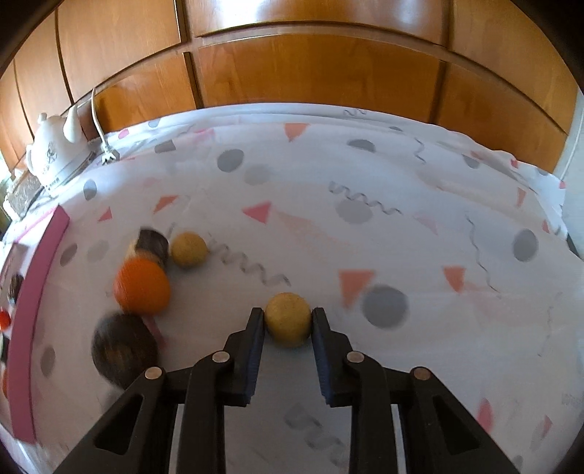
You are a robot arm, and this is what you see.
* **pixel of the small yellow round fruit:** (x=288, y=323)
* **patterned tablecloth (x, y):** (x=365, y=226)
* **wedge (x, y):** can't see any wedge
